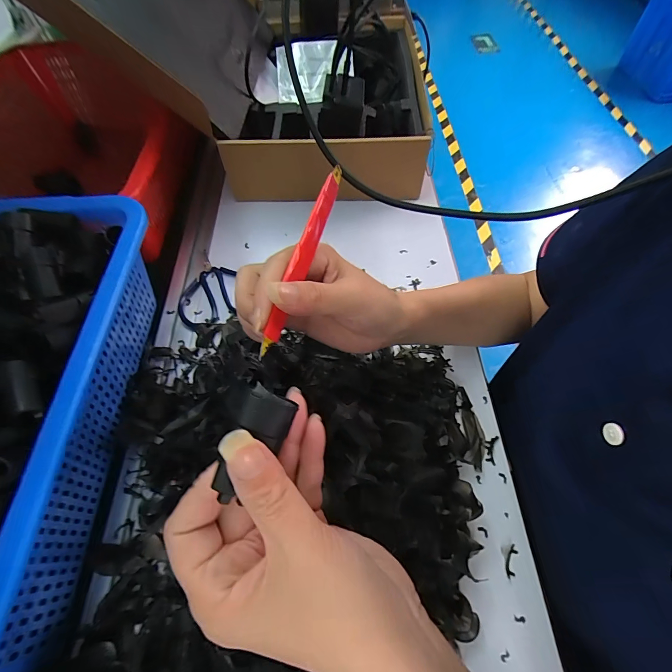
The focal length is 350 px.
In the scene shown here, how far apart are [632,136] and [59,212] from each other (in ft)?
8.105

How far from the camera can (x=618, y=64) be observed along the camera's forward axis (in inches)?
78.80

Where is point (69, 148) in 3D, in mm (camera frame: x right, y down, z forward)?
(-477, -336, 635)

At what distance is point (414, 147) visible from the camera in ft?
1.398

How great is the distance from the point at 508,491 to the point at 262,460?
248mm

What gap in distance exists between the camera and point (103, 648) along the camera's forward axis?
25.1 centimetres

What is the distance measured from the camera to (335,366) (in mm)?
317

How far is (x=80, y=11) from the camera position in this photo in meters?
0.285

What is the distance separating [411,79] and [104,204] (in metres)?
0.434

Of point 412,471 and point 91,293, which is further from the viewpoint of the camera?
point 91,293

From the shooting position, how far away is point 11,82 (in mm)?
539

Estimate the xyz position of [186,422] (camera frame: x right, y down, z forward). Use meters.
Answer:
(-0.127, 0.074, 0.302)

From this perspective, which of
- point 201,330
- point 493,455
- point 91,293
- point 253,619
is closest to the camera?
point 253,619

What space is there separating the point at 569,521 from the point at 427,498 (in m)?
0.088

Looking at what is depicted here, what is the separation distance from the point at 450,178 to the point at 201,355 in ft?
5.676

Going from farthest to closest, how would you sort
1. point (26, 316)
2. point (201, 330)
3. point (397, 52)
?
point (397, 52) > point (201, 330) > point (26, 316)

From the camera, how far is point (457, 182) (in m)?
1.716

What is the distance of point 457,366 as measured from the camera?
0.353 meters

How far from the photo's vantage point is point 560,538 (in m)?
0.233

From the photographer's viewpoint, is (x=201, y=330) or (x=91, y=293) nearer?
(x=91, y=293)

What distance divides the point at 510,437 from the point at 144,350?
0.359m

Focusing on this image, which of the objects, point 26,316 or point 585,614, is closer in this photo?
point 585,614

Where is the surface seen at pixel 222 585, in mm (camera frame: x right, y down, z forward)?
(-44, 97, 138)
